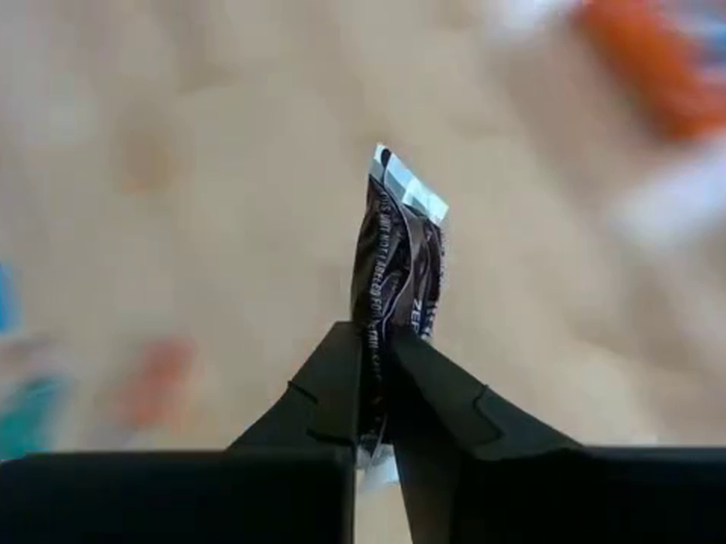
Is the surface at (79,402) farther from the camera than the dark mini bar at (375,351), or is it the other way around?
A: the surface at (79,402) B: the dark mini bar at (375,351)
A

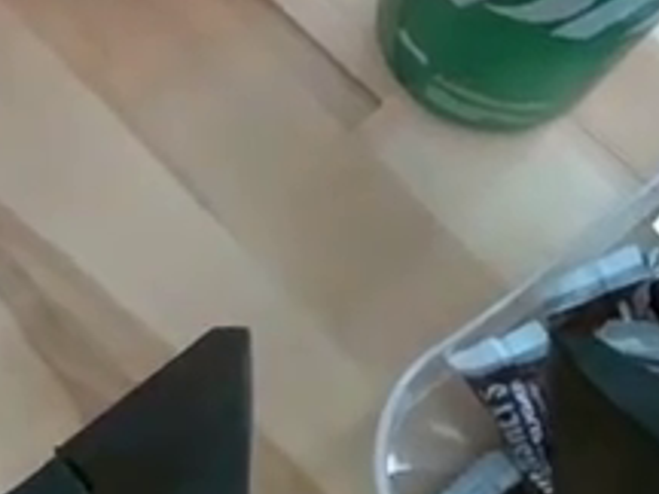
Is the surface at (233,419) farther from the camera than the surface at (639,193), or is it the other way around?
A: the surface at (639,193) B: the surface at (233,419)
A

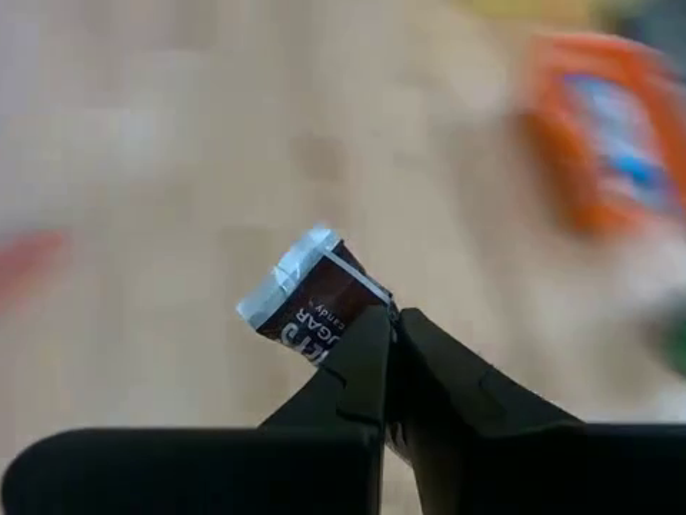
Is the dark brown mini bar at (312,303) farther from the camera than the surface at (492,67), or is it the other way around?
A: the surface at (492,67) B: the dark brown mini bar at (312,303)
A

